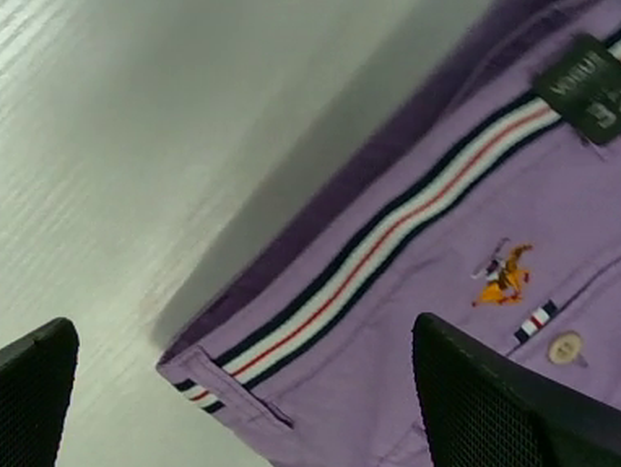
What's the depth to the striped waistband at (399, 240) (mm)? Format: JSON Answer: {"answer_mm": 225}
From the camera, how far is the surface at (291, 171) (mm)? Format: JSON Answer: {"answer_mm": 242}
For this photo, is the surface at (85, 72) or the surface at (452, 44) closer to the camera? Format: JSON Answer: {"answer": "surface at (85, 72)"}
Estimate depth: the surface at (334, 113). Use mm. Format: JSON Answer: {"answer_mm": 239}
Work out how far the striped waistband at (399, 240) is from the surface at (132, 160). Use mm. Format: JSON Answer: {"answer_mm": 98}
